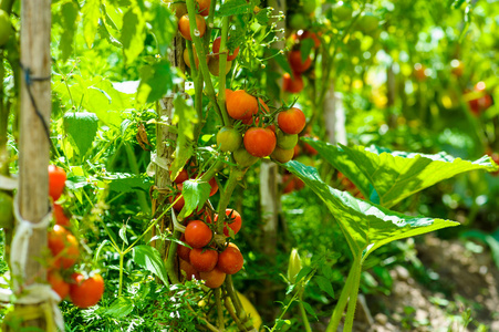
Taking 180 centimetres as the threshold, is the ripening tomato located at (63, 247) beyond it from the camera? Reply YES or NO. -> NO
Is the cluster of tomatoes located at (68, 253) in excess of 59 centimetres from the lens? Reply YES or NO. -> YES
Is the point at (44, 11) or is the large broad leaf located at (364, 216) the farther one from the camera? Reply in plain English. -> Of the point at (44, 11) and the large broad leaf located at (364, 216), the camera is farther from the large broad leaf located at (364, 216).
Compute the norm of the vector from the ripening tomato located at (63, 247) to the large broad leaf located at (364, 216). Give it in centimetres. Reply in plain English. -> The 3D distance between the ripening tomato located at (63, 247) and the large broad leaf located at (364, 216) comes to 55.8 centimetres.
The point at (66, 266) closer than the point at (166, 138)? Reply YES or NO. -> YES
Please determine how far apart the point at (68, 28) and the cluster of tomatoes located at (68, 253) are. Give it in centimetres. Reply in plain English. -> The distance from the point at (68, 28) to the cluster of tomatoes located at (68, 253) is 30.0 centimetres.
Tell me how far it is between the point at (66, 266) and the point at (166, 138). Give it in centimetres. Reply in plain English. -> The distance from the point at (66, 266) to the point at (166, 138) is 36.5 centimetres.
